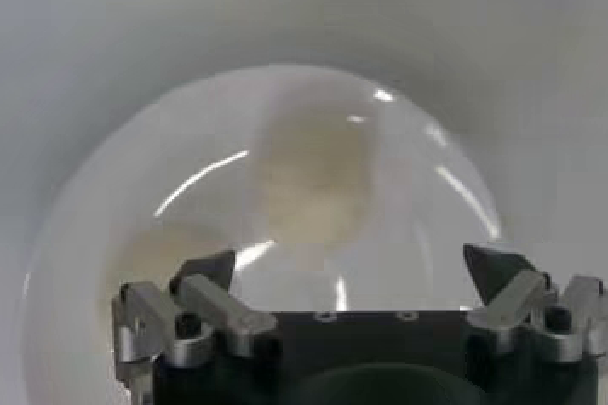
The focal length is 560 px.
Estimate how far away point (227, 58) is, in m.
0.361
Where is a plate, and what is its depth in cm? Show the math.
Location: (283, 162)
Edge pixels: (24, 310), (457, 146)
Size in the image = sqrt((457 - 24)**2 + (310 - 146)**2) = 463 px
Physical size ~ 28.3 cm
Depth = focal length * physical size / size in the image = 560 * 28.3 / 463 = 34.2 cm
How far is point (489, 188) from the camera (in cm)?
41.3
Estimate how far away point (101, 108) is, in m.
0.341
